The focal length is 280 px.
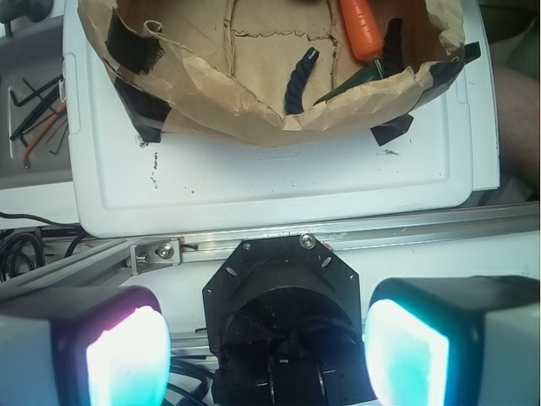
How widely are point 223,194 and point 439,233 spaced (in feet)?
0.735

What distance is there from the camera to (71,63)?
0.280m

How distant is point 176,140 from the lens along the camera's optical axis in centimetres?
28.0

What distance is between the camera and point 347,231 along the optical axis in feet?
0.912

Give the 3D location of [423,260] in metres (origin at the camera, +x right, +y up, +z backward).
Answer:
(0.169, -0.056, -0.277)

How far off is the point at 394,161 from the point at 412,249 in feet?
0.299

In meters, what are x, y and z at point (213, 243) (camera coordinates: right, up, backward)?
(-0.043, -0.036, -0.278)

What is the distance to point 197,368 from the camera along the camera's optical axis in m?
0.272

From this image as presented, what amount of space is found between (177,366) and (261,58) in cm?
31.1

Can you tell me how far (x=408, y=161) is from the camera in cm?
27.9

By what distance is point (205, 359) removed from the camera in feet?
0.898

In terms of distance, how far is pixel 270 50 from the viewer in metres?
0.258

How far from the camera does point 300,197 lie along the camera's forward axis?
0.914ft

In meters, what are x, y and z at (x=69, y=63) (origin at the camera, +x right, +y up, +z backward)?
(-0.200, 0.152, -0.280)

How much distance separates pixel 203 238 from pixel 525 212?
0.349 meters

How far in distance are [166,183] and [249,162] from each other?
8.6 cm

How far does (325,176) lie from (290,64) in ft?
0.365

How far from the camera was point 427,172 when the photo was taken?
278 mm
